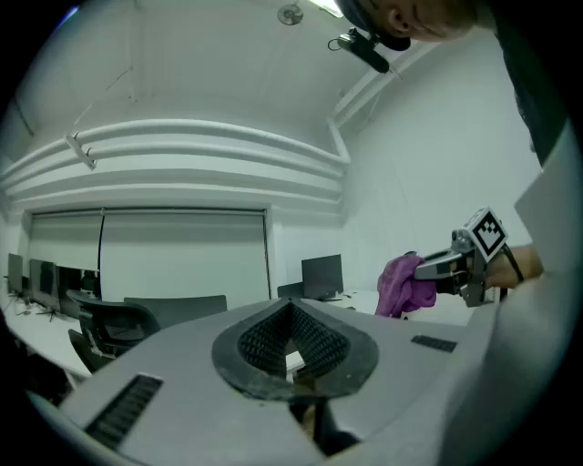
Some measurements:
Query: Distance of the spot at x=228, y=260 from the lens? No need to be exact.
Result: ~4 feet
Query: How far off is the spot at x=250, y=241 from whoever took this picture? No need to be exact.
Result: ~5 feet
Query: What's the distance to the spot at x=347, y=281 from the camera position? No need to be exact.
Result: ~5 feet
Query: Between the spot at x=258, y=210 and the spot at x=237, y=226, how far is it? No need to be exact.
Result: ~1 foot
